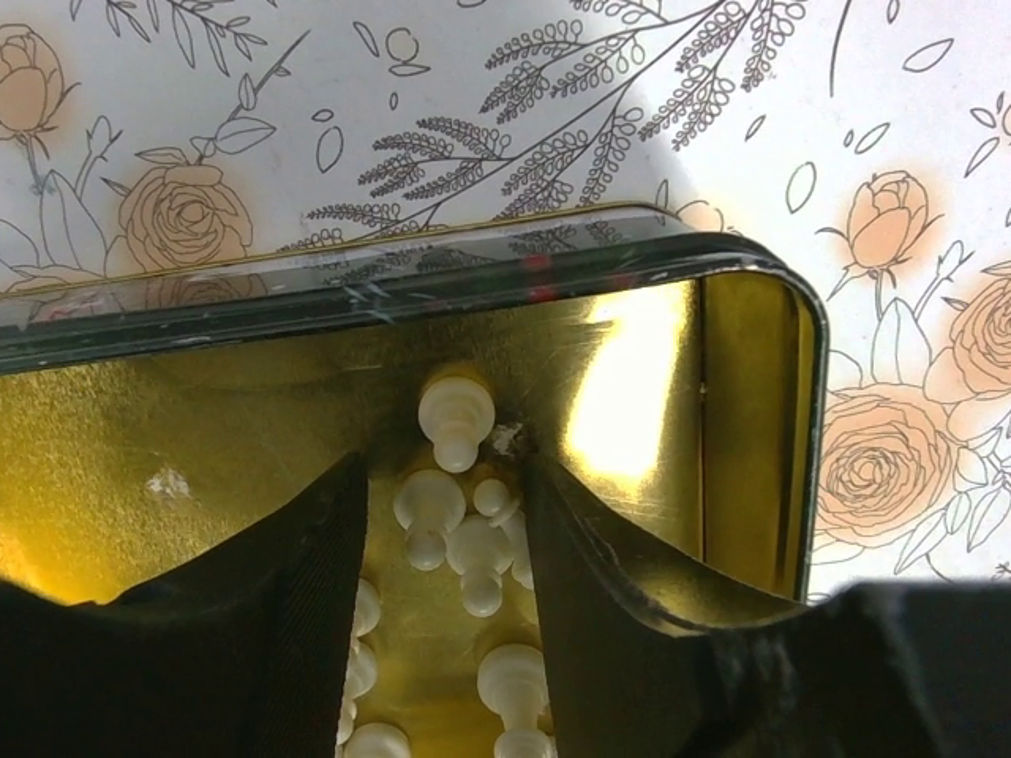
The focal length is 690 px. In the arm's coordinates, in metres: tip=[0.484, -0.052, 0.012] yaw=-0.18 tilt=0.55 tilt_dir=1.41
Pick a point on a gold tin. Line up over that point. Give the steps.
Gold tin: pixel (43, 438)
Spot straight below the gripper: (448, 470)
Error right in the image ≈ -0.090 m
Error up in the image ≈ 0.007 m
Image right, in the arm's axes = (cos(yaw), sin(yaw)) = (cos(-0.18), sin(-0.18)) = (0.984, -0.179)
Image up, in the arm's axes = (-sin(yaw), cos(yaw)) = (0.179, 0.984)
Move = error right × image right + error up × image up = -0.090 × (0.984, -0.179) + 0.007 × (0.179, 0.984) = (-0.087, 0.023) m
New position = tip + move = (0.484, -0.052) + (-0.087, 0.023) = (0.397, -0.029) m
Distance to move = √((-0.087)² + 0.023²) = 0.090 m
Lined up before moving (within 0.02 m)? 0.090 ≥ 0.02, so no
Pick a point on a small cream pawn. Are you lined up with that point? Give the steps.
Small cream pawn: pixel (476, 544)
Spot straight below the gripper: (448, 470)
Error right in the image ≈ 0.007 m
Error up in the image ≈ -0.015 m
Image right, in the arm's axes = (cos(yaw), sin(yaw)) = (cos(-0.18), sin(-0.18)) = (0.984, -0.179)
Image up, in the arm's axes = (-sin(yaw), cos(yaw)) = (0.179, 0.984)
Move = error right × image right + error up × image up = 0.007 × (0.984, -0.179) + (-0.015) × (0.179, 0.984) = (0.004, -0.016) m
New position = tip + move = (0.484, -0.052) + (0.004, -0.016) = (0.488, -0.068) m
Distance to move = √(0.004² + (-0.016)²) = 0.016 m
Lined up (within 0.02 m)? 0.016 < 0.02, so yes
